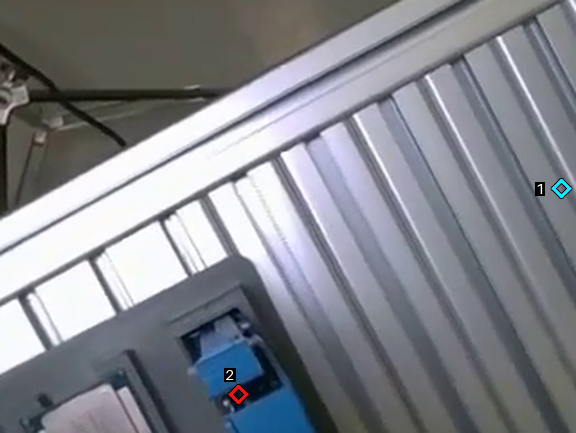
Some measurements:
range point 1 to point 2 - 23.4 centimeters
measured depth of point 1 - 37.3 centimeters
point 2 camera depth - 20.5 centimeters
